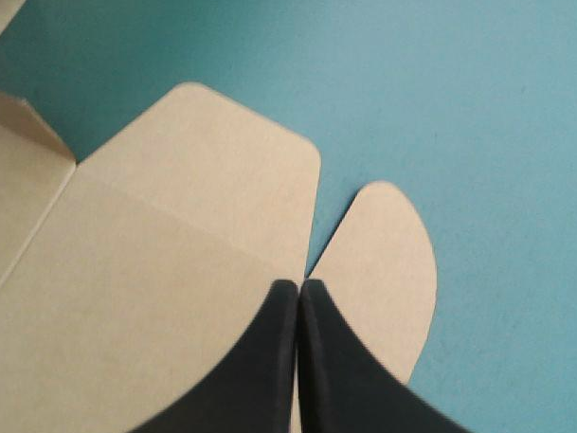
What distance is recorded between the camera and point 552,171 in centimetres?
37.6

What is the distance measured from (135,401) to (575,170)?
0.376 metres

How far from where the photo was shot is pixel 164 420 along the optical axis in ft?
0.210

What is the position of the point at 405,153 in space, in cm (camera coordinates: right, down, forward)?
(9.1, -5.0, 36.4)

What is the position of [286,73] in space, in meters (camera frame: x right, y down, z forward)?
(-0.001, -0.111, 0.359)

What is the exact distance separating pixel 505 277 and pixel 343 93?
0.189m

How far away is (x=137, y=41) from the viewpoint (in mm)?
349

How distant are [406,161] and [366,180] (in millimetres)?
36

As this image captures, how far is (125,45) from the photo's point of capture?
347mm

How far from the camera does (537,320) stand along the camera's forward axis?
0.364m

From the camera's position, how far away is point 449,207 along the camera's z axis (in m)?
0.364

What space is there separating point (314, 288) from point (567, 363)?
1.105ft

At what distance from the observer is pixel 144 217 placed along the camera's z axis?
33.8 cm

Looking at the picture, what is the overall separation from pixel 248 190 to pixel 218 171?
2.7 centimetres

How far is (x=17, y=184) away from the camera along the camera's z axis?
1.084 ft

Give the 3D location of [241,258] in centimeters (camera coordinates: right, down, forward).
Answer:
(-3.4, 3.0, 34.3)

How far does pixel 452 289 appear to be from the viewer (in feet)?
1.176

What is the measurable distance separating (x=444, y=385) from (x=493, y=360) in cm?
4.2
